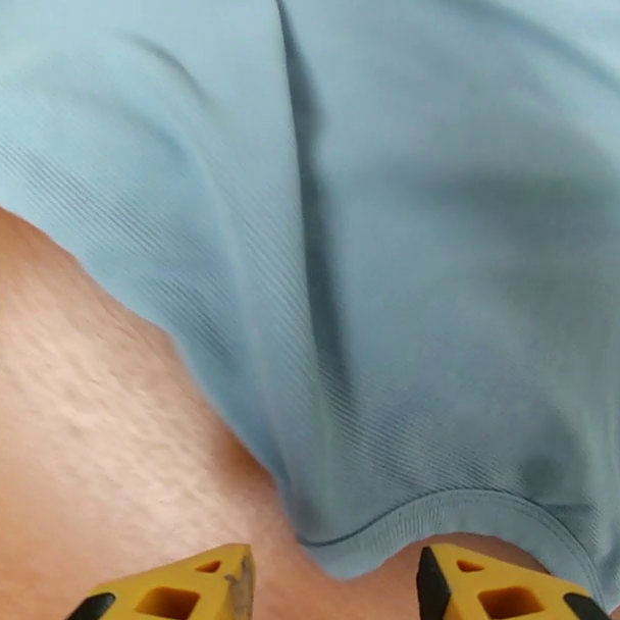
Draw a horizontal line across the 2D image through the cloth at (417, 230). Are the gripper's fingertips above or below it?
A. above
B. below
B. below

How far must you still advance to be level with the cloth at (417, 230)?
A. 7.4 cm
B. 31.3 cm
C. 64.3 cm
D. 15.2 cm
A. 7.4 cm

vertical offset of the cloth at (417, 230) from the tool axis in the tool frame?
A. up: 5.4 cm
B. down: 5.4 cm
A. up: 5.4 cm

